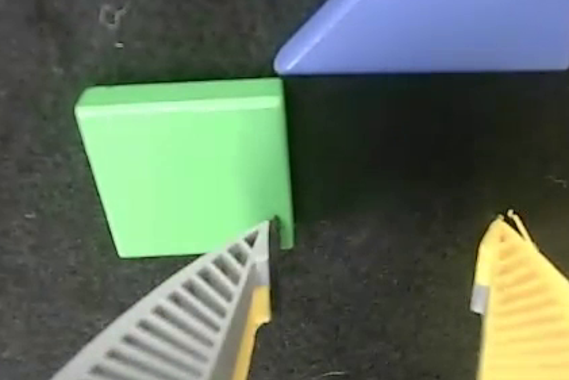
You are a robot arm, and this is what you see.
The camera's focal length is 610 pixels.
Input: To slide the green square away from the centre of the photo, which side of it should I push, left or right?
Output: right
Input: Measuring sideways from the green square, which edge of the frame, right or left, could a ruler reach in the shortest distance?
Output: left
